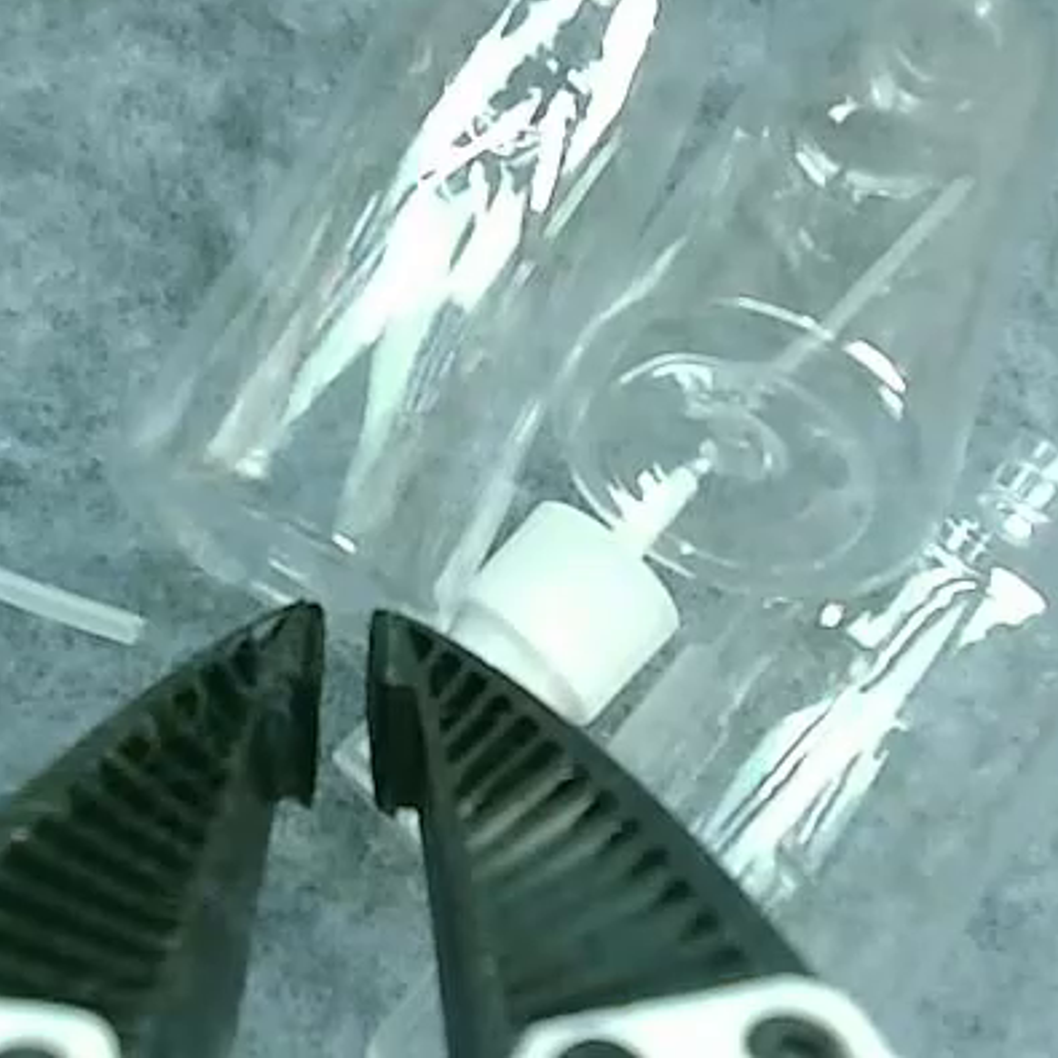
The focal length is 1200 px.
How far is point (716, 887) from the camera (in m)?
0.087
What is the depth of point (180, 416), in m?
0.147
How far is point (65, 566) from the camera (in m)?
0.139
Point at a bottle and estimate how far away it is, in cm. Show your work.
Location: (333, 429)
Opposite edges: (317, 153), (608, 302)
Span in the image = √((608 - 317)² + (302 - 153)²) = 327 px
Physical span ≈ 4.5 cm
Depth = focal length × physical span / span in the image = 1200 × 4.5 / 327 = 16.5 cm
